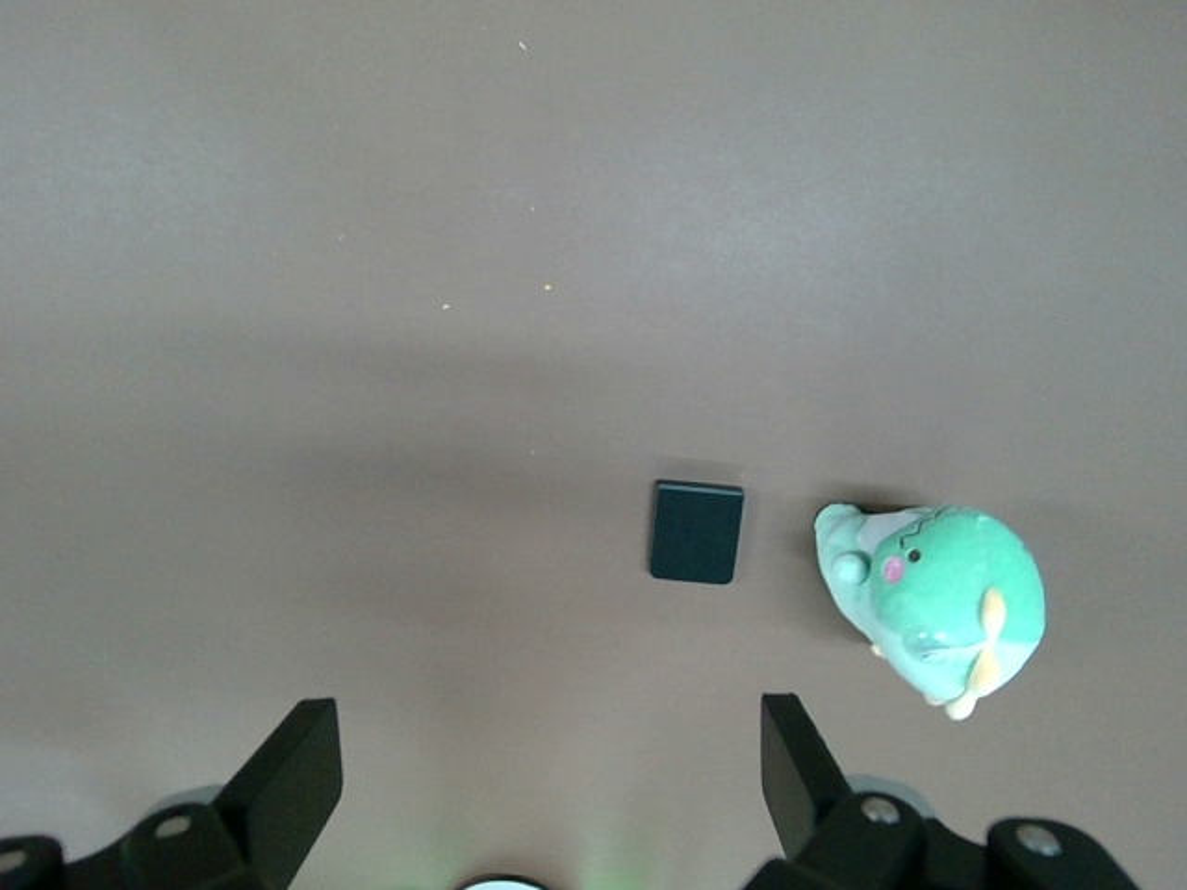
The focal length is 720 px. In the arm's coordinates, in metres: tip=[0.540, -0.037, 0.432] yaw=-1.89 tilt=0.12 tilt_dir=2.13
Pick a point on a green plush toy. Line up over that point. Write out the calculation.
Green plush toy: pixel (937, 583)
Where the gripper would land: (619, 410)
Offset right in the picture ≈ 0.198 m
Offset up in the picture ≈ -0.081 m
Picture right, in the arm's axes = (cos(yaw), sin(yaw)) = (cos(-1.89), sin(-1.89)) = (-0.314, -0.949)
Picture up, in the arm's axes = (-sin(yaw), cos(yaw)) = (0.949, -0.314)
Move = offset right × picture right + offset up × picture up = 0.198 × (-0.314, -0.949) + (-0.081) × (0.949, -0.314) = (-0.139, -0.162) m
New position = tip + move = (0.540, -0.037) + (-0.139, -0.162) = (0.401, -0.199) m
Distance to move = √((-0.139)² + (-0.162)²) = 0.213 m
Lined up already (within 0.02 m)? 0.213 ≥ 0.02, so no
